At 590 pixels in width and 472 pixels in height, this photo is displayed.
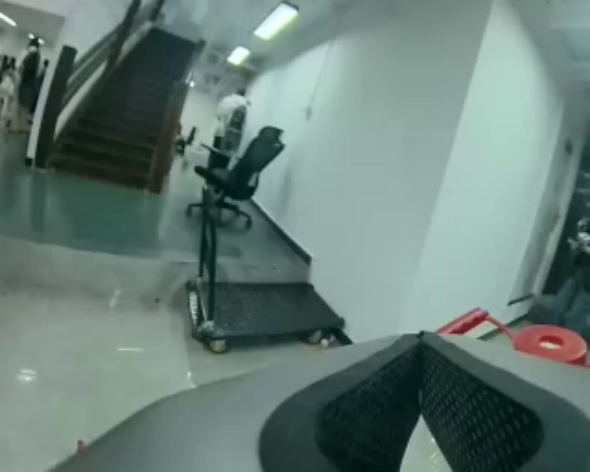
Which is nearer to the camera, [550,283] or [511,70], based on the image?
[511,70]

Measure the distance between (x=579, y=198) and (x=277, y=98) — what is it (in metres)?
4.430

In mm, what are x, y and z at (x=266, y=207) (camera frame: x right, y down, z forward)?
(-353, -343, 3568)

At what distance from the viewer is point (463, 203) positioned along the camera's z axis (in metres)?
1.374

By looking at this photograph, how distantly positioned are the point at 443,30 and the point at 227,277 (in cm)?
225.7

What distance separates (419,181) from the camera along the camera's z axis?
1405mm

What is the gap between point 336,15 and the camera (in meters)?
2.720

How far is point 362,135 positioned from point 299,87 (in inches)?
68.06

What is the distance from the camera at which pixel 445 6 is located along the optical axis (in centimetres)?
128.5

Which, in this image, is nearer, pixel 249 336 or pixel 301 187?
pixel 249 336

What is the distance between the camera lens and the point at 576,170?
2.179 meters

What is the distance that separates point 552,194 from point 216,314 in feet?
10.439

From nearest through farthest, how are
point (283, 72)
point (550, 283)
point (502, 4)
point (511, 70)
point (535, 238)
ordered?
point (502, 4) < point (511, 70) < point (535, 238) < point (550, 283) < point (283, 72)

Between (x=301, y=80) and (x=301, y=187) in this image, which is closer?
(x=301, y=187)

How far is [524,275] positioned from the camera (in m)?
2.221

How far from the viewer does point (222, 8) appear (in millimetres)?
3201

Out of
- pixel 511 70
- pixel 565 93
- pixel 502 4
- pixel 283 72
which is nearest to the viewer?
pixel 502 4

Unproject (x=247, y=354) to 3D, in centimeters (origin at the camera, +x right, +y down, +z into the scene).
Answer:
(-30.2, 69.6, 171.7)

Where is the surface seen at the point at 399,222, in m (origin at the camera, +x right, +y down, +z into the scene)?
(0.582, -0.072, 1.524)

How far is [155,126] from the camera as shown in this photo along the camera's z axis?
4.596 meters

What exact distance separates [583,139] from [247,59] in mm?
6193

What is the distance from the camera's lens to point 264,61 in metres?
5.208

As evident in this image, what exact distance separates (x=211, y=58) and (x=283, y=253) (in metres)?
5.447
